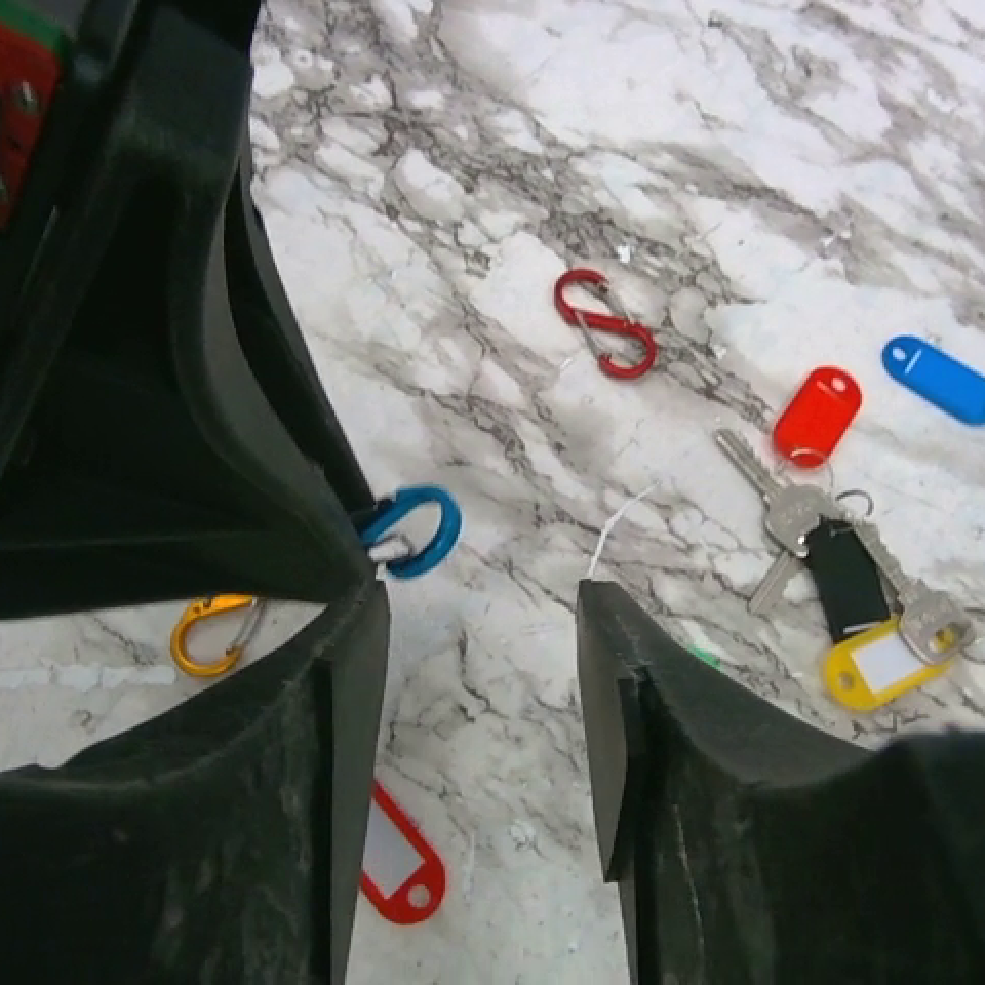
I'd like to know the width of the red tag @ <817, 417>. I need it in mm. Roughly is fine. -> 23 millimetres
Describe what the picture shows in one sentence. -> Dark gripper jaws reach over a white and grey marble-patterned surface scattered with colourful carabiner clips, plastic key tags and a few keys.
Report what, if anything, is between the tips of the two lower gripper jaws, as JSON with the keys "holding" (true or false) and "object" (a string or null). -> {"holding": false, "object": null}
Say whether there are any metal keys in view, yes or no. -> Yes, on the right side.
